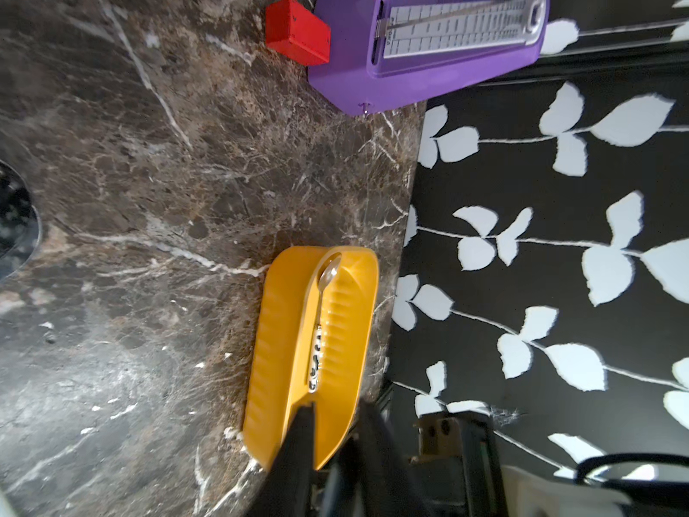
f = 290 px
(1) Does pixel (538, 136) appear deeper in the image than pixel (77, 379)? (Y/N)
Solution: Y.
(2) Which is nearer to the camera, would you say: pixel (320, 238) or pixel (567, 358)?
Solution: Pixel (320, 238).
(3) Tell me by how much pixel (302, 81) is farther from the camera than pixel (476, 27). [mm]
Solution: About 46 millimeters.
